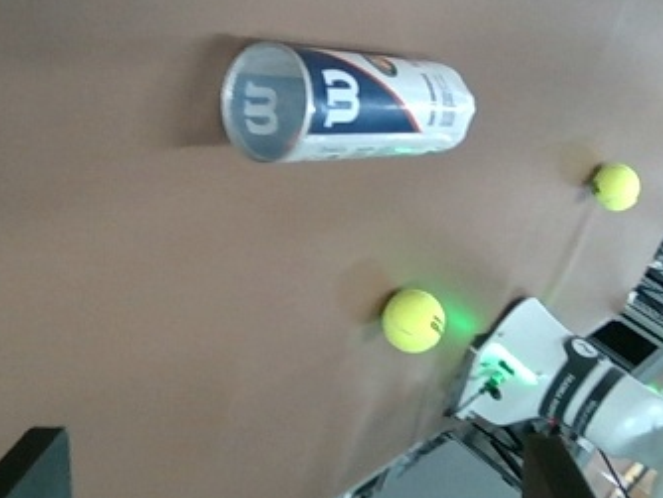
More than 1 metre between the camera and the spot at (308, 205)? No
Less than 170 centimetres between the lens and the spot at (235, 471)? Yes
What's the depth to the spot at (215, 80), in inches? It's roughly 19.1 inches from the lens.
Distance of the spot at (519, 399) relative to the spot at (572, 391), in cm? About 8.3 centimetres, straight-line.
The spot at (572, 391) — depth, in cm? It's about 109.0 centimetres away.
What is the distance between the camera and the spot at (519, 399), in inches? Estimated at 44.9 inches.
